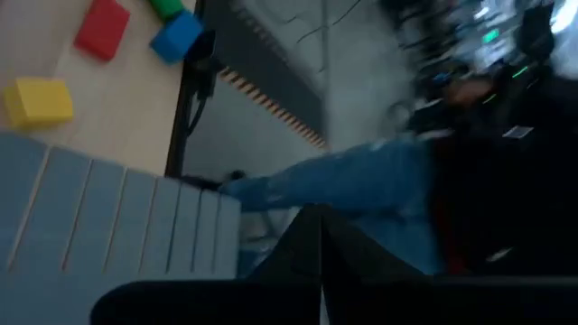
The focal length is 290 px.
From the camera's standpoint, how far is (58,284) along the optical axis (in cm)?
23.0

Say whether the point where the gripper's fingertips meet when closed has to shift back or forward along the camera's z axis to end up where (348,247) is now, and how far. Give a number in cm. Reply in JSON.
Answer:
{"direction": "back", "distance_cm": 3.9}

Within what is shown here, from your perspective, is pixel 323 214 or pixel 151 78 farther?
pixel 151 78

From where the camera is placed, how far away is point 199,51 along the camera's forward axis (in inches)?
14.24

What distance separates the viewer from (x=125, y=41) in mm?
307

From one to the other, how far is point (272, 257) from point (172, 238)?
0.29 meters

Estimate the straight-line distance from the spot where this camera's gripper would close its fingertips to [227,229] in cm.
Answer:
30.9

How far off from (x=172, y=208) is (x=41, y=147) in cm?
13.3

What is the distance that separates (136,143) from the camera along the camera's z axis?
0.30 meters

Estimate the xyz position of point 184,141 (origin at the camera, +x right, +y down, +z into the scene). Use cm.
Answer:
(-13.0, -2.9, 35.7)

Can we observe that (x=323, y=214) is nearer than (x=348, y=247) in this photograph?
No

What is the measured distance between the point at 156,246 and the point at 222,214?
102mm

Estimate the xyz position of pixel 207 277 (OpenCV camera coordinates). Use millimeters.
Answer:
(-102, 137, 355)

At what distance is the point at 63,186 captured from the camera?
24.2cm

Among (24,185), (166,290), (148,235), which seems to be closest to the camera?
(166,290)

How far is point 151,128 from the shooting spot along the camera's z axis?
32.0 centimetres

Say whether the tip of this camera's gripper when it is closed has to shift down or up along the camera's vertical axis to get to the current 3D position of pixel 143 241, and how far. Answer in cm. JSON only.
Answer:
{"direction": "down", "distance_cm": 5.8}

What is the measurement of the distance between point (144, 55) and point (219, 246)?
0.24 m

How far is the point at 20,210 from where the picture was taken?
217 millimetres

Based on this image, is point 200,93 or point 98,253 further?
point 200,93

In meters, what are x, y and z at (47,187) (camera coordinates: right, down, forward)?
(-0.196, 0.018, 0.233)

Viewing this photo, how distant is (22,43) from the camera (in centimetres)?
23.3

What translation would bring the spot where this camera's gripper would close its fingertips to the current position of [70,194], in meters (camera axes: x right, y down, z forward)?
(-0.197, 0.006, 0.136)

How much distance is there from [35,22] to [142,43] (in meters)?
0.10

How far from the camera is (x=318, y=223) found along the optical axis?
0.279 ft

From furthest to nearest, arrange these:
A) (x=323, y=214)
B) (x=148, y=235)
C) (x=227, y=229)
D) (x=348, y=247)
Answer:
(x=227, y=229)
(x=148, y=235)
(x=323, y=214)
(x=348, y=247)

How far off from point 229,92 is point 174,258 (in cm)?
120.0
